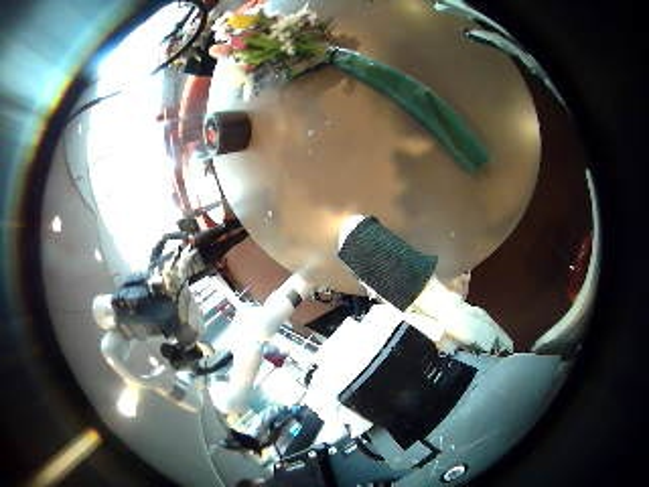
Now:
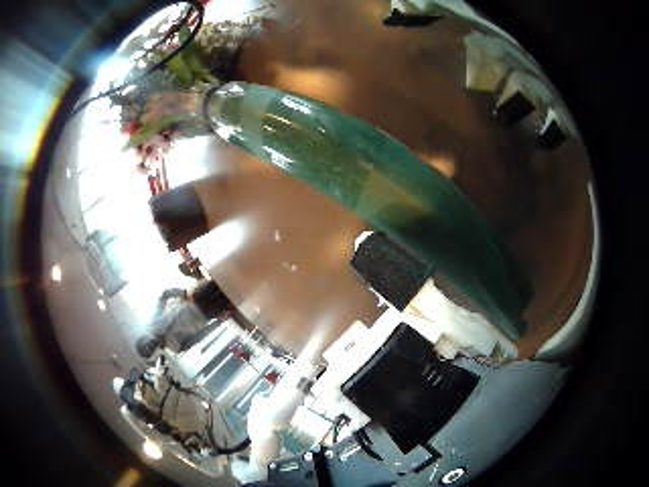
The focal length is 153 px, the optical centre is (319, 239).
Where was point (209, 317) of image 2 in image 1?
[206, 262]
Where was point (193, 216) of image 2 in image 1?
[244, 132]
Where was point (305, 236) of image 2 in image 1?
[329, 131]
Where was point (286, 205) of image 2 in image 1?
[323, 117]
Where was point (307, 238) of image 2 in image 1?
[330, 132]
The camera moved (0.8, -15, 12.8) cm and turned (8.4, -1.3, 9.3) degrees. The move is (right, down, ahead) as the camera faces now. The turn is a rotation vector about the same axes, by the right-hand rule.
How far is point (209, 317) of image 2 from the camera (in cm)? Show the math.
In image 1: (206, 262)
Lens distortion: too large to triangulate
Depth by eye ~ 124.0 cm
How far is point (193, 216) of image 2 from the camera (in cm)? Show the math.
In image 1: (244, 132)
Lens distortion: too large to triangulate
Depth by eye ~ 23.1 cm
